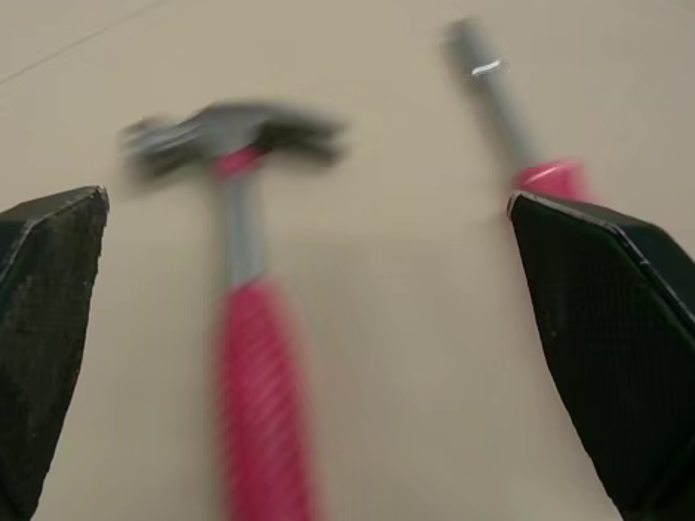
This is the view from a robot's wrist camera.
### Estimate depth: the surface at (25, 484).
Maybe 65 mm.

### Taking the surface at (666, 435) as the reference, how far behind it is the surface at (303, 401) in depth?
Estimated 103 mm.

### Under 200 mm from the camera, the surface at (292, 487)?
Yes

